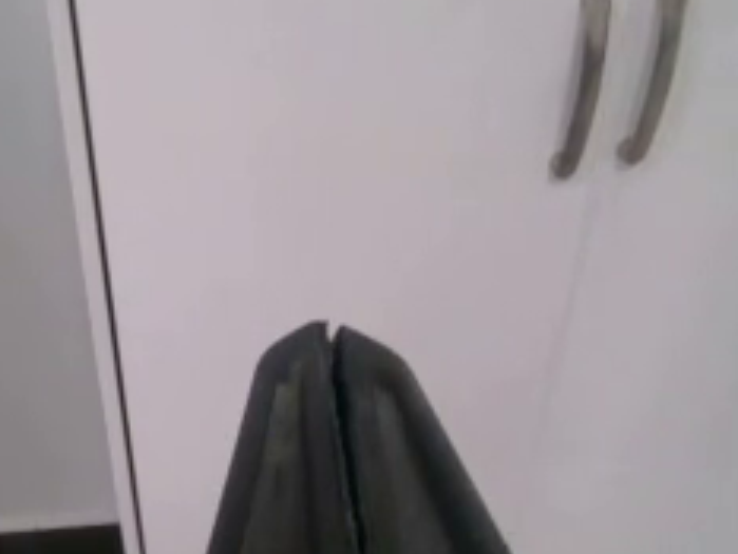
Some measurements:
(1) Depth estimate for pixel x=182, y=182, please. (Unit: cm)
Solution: Roughly 52.8 cm.
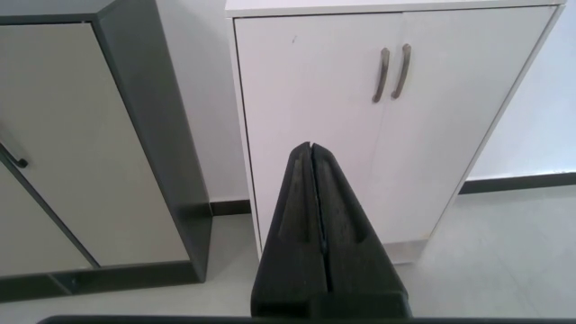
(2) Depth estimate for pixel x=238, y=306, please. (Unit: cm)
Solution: Roughly 88.6 cm.
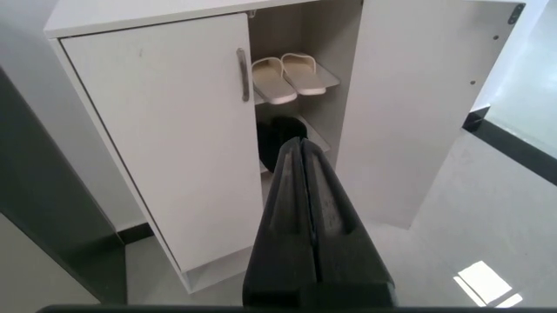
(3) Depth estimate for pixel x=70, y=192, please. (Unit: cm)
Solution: Roughly 74.7 cm.
